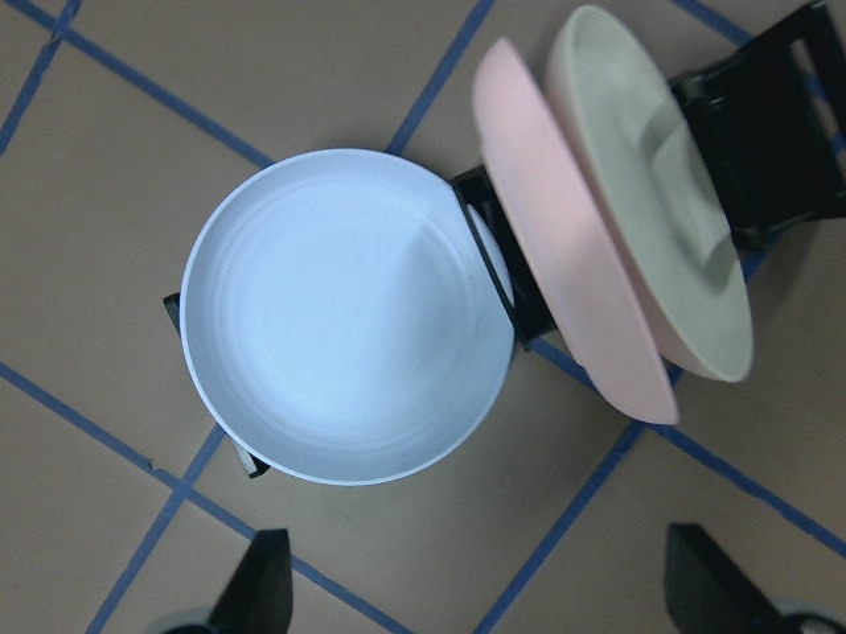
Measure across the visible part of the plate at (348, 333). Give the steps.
Actual size ~ 19.9 cm
Edges: (271, 166), (404, 474)
Size in the image = sqrt((404 - 271)**2 + (474 - 166)**2) = 335 px
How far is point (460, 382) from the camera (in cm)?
39.9
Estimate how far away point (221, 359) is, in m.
0.368
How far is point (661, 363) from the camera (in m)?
0.233
